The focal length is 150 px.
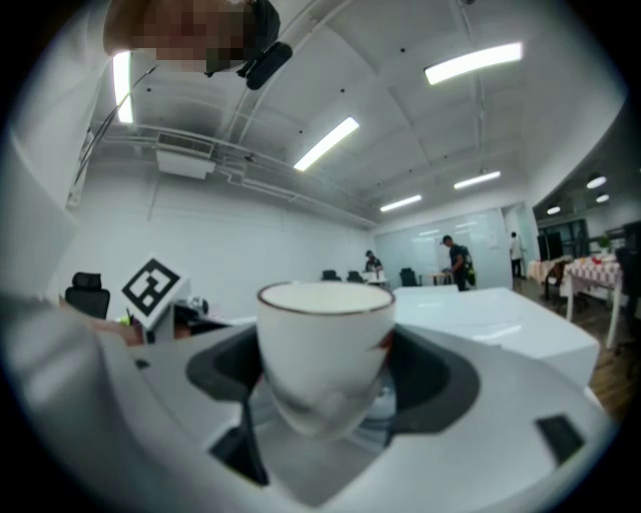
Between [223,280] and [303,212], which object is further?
[303,212]

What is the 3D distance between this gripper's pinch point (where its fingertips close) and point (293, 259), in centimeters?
343.0

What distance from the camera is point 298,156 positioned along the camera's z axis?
3110 mm

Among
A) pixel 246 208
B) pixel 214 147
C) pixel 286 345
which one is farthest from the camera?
pixel 246 208

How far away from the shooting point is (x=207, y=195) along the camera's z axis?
246.0 cm

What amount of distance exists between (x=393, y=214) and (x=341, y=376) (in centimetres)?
619.6

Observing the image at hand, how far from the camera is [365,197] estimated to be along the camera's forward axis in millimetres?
5054

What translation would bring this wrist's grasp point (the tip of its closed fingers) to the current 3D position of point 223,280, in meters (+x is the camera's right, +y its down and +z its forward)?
(-1.789, 0.437, 2.311)

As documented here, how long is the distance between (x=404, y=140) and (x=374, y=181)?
1.741 meters

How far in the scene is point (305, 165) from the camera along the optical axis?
2.295 meters

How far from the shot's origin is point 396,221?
17.298ft

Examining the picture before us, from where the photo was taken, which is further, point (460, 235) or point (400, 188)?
point (400, 188)

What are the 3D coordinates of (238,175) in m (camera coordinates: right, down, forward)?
(-1.621, -1.483, 2.495)

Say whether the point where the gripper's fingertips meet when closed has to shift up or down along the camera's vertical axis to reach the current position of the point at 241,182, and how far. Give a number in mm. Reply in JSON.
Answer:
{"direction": "up", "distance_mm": 1389}

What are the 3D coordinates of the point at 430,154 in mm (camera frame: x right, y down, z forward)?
(2713, -2496, 2955)

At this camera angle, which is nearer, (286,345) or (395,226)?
(286,345)

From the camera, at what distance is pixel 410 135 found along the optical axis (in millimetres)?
2493

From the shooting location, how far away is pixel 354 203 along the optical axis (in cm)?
504.5

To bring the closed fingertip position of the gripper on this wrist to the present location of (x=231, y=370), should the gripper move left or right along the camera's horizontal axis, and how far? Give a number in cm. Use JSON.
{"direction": "left", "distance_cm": 3.2}

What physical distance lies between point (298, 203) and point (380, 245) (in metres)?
3.505

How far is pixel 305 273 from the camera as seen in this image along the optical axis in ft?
11.796

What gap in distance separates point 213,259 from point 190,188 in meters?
1.486

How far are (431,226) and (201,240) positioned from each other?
6.032 m

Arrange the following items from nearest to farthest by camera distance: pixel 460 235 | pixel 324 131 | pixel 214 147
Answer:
pixel 214 147 < pixel 324 131 < pixel 460 235

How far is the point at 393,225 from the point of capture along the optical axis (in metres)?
5.342

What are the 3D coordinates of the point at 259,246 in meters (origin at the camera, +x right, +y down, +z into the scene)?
(-1.321, -0.125, 3.003)

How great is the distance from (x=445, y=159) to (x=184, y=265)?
6.342m
